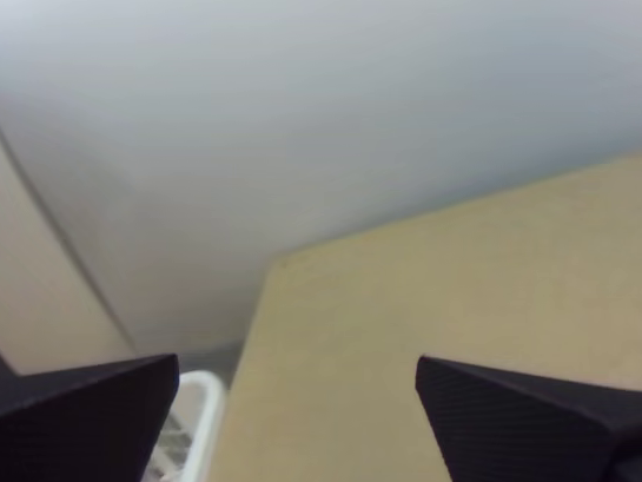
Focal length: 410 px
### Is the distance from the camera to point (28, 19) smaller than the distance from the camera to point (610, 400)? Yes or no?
No.

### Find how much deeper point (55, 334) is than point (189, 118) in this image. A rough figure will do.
21cm.

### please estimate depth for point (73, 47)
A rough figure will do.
51cm.

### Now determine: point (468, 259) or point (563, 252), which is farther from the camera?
Point (468, 259).

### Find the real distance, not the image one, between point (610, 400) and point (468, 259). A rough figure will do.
42cm.

